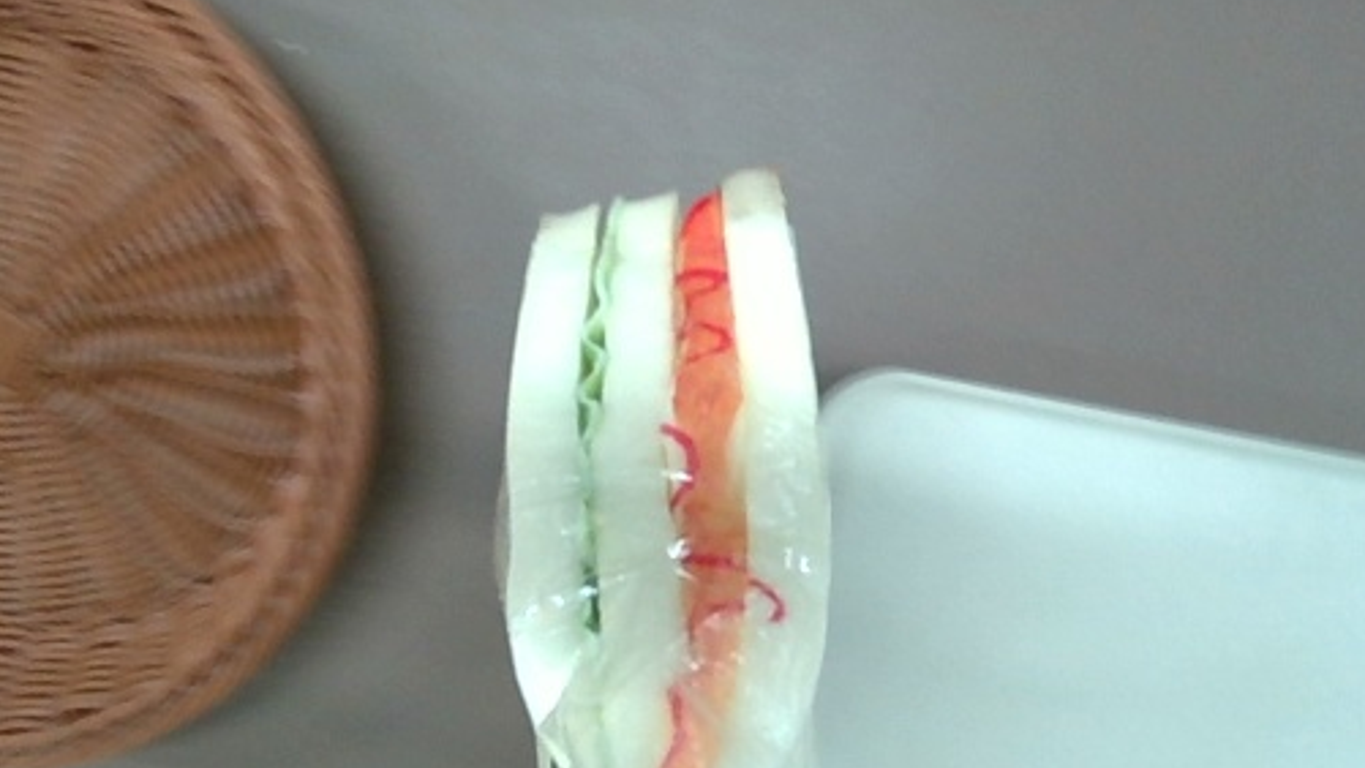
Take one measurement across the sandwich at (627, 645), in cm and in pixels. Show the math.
True size ~ 4.1 cm
Edge pixels: (510, 645), (824, 645)
Size in the image = 824 - 510 = 314 px
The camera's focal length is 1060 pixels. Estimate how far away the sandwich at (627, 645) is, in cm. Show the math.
Distance from the camera = focal length * true size / size in the image = 1060 * 4.1 / 314 = 13.8 cm
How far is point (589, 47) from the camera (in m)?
0.375
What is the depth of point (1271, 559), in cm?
40.6
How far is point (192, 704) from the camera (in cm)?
36.2
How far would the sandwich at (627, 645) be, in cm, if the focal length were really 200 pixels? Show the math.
Distance from the camera = focal length * true size / size in the image = 200 * 4.1 / 314 = 2.6 cm
